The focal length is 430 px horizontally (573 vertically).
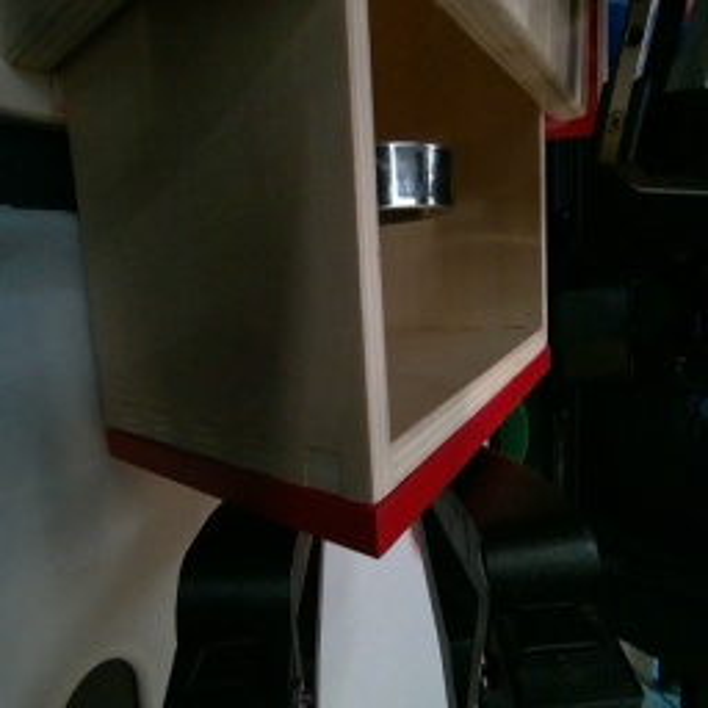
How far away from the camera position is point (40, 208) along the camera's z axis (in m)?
0.104

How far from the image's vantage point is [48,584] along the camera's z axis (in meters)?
0.108

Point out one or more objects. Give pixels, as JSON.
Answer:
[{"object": "cutter", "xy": [416, 178]}]

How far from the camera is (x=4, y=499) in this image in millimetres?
100

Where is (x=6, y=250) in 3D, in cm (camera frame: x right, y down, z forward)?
(-8.1, -1.8, 10.0)

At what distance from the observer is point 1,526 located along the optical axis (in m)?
0.100

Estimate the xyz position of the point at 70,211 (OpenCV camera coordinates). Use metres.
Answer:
(-0.073, -0.028, 0.109)

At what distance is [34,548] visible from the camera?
10.5cm

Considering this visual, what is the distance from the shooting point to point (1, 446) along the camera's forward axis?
0.327 ft

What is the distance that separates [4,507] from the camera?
100 mm

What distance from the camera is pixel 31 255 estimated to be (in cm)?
10.3
